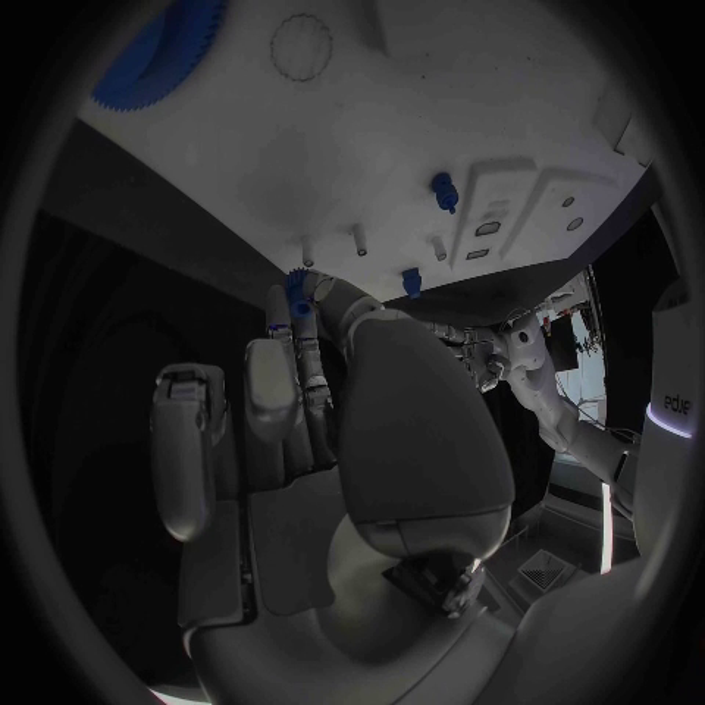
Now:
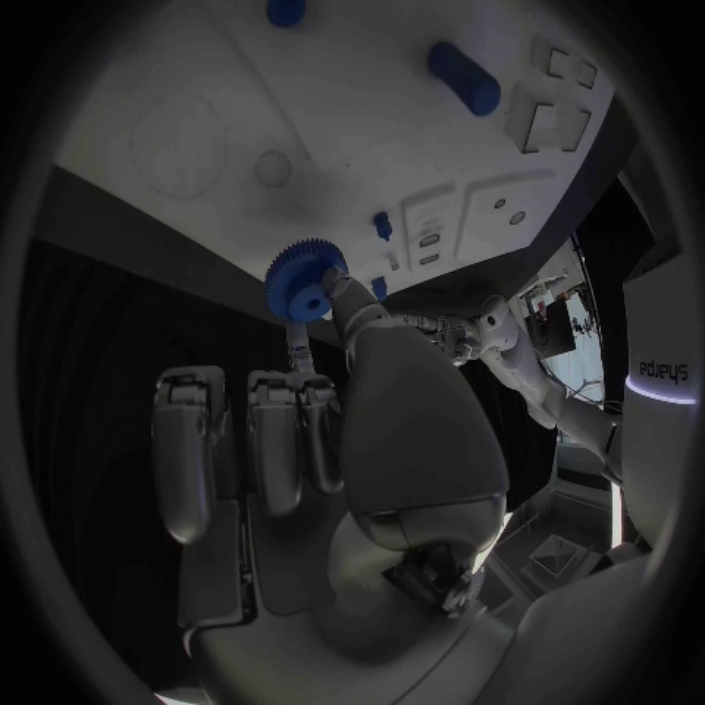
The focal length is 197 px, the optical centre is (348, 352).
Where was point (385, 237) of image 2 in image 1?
[450, 208]
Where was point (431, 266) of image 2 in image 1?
[475, 263]
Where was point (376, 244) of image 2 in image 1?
[425, 219]
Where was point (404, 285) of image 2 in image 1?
[438, 282]
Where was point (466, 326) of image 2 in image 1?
[494, 341]
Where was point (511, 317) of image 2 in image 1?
[541, 335]
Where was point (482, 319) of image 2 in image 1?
[513, 334]
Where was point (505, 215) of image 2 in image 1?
[567, 217]
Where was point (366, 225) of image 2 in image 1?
[420, 187]
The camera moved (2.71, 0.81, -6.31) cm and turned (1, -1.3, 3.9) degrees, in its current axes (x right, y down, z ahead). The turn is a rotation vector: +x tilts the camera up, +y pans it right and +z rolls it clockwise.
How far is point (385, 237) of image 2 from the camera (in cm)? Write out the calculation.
Same point in image 1: (450, 208)
Lens distortion: too large to triangulate
Depth by eye: about 16.3 cm
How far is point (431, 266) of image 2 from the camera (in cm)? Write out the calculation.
Same point in image 1: (475, 263)
Lens distortion: too large to triangulate
Depth by eye: about 24.7 cm
